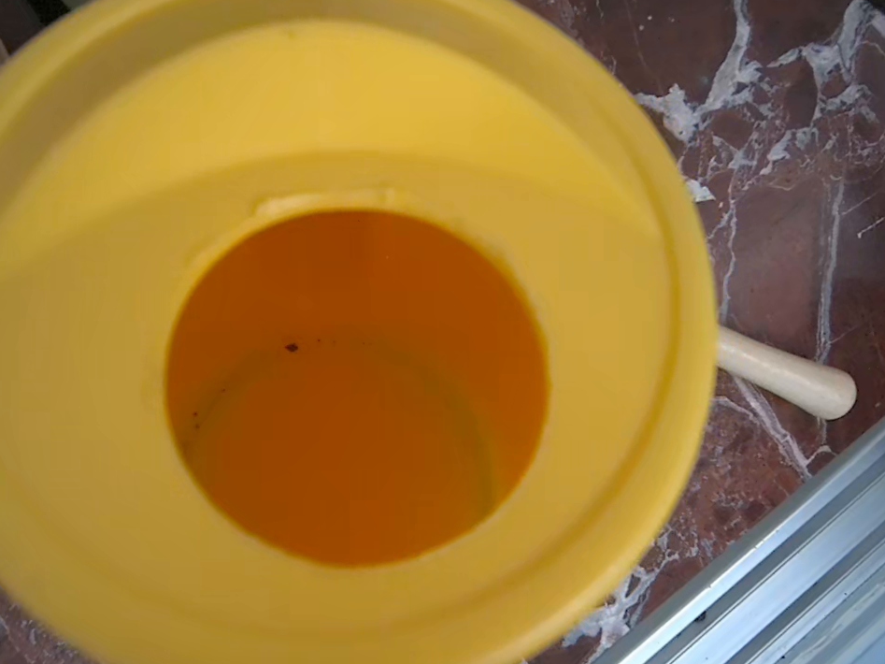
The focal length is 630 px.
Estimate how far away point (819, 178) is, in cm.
30.1
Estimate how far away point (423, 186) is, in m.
0.070
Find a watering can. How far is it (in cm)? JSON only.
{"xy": [375, 188], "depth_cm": 6.9}
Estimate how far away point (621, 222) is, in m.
0.071
